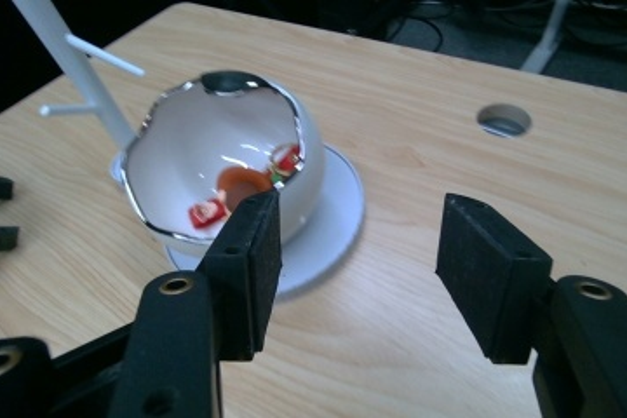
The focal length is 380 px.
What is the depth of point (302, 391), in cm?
23.6
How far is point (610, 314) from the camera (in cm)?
6.0
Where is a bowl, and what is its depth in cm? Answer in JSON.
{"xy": [227, 143], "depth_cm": 30.8}
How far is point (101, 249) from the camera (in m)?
0.32
